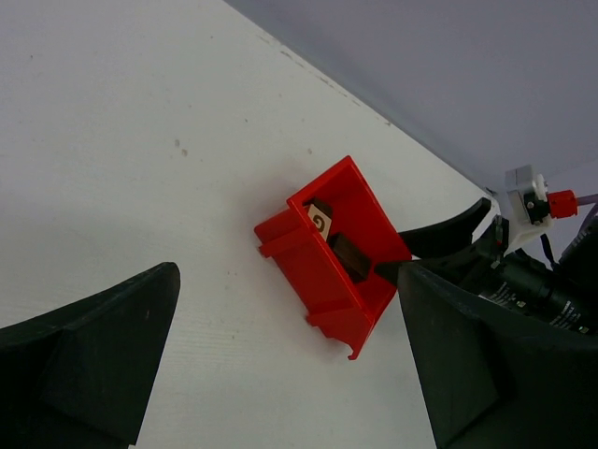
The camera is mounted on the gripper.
the point at x=348, y=296 depth (from camera)	34 cm
the point at x=258, y=45 to the point at x=558, y=141 dist	64 cm
camera range to the point at x=258, y=45	48 cm
depth at the point at x=176, y=19	40 cm
the point at x=173, y=199 depth value	33 cm
depth of the point at x=558, y=141	74 cm
closest between the point at x=197, y=414 and the point at x=568, y=129	the point at x=197, y=414
